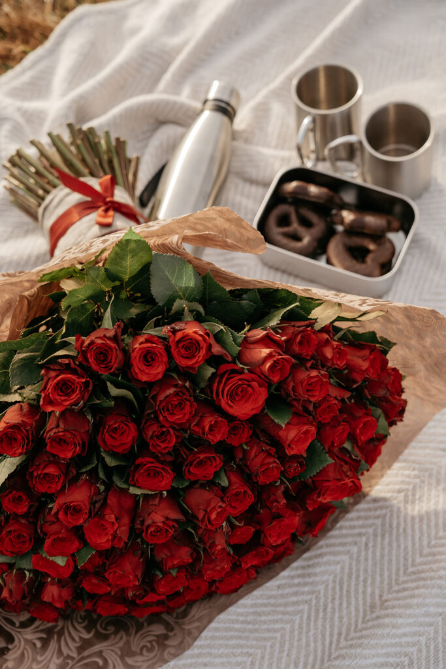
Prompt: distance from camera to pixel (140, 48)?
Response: It's 124.4 centimeters away.

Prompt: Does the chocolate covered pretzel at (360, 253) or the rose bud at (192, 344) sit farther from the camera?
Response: The chocolate covered pretzel is the more distant one.

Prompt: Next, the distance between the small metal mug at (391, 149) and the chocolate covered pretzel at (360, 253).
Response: About 15.6 centimeters apart.

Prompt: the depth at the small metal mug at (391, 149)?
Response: 117.6 centimeters, roughly.

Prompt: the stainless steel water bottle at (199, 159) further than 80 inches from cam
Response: No

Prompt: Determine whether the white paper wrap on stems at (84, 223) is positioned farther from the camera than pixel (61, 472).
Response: Yes

